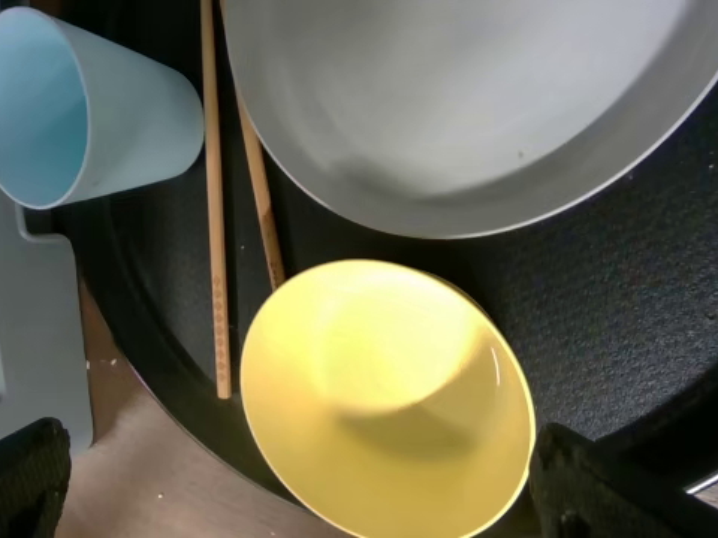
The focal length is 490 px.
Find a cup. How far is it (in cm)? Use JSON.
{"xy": [68, 132], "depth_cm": 23.4}
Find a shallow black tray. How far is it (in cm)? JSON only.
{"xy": [626, 290], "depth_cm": 18.2}
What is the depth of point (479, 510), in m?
0.182
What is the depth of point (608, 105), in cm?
17.2
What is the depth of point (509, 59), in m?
0.184
